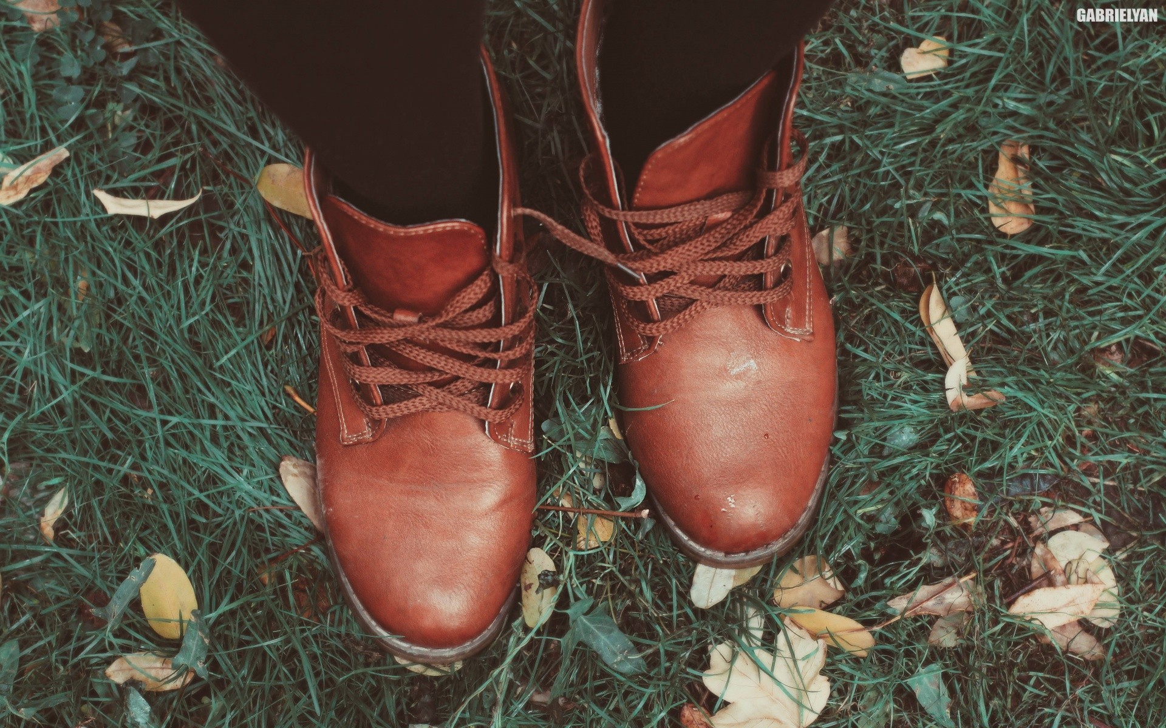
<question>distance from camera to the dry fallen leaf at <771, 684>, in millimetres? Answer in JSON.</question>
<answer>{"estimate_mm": 455}</answer>
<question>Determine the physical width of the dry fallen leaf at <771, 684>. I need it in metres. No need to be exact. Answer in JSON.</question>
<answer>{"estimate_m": 0.05}</answer>
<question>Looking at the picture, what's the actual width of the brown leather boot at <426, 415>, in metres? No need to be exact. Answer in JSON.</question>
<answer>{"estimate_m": 0.10}</answer>
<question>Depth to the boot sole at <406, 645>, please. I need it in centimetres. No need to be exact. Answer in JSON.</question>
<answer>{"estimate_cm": 44}</answer>
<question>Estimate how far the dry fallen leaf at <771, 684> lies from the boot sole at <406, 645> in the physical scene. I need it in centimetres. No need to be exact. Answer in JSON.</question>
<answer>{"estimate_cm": 18}</answer>
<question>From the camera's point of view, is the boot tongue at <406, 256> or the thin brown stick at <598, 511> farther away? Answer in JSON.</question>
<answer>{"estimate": "thin brown stick"}</answer>
